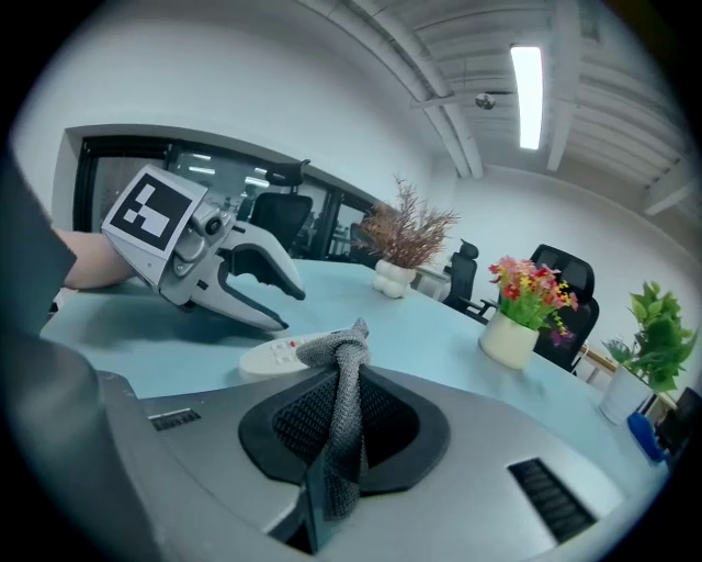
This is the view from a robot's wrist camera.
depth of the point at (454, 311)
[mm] around 469 millimetres
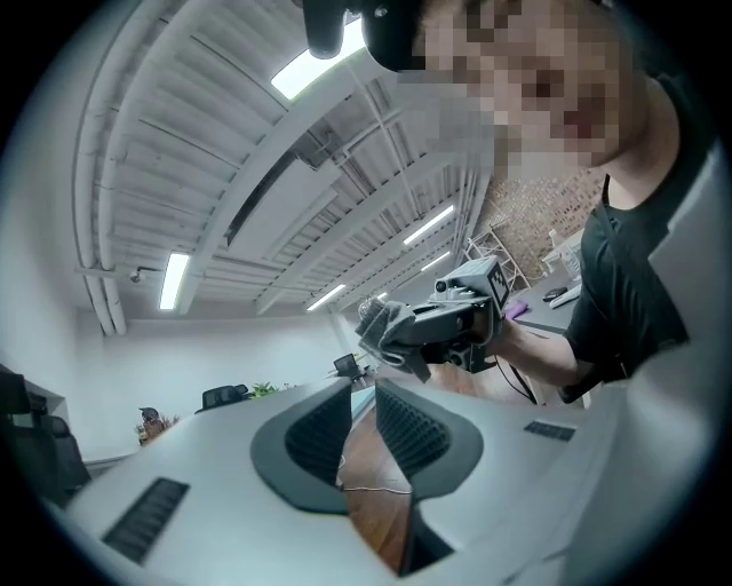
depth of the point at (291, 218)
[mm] around 2264 millimetres
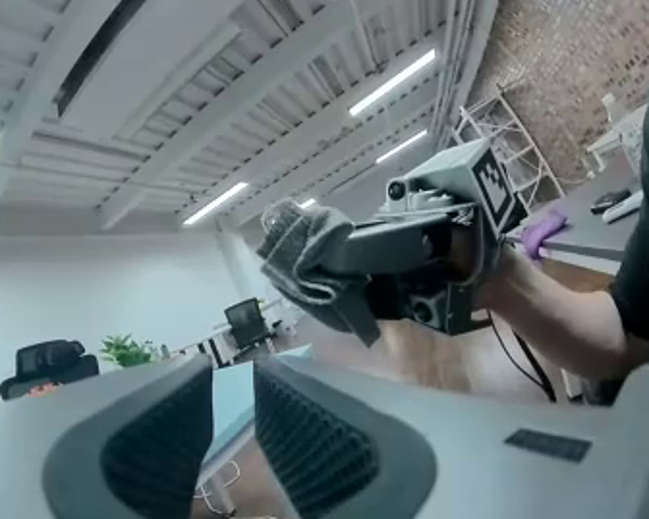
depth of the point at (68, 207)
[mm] around 3163 millimetres
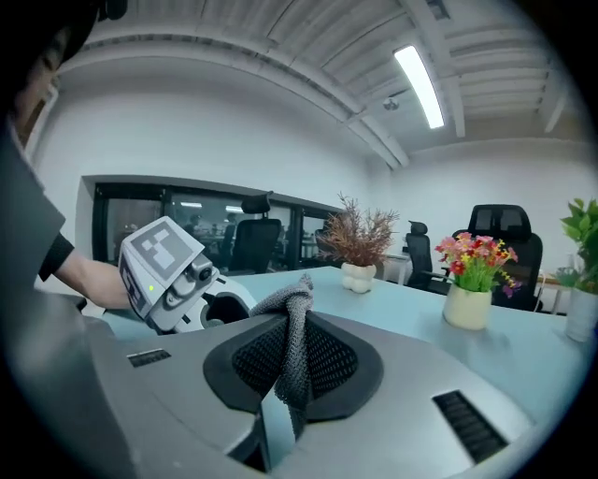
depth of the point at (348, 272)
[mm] around 417 millimetres
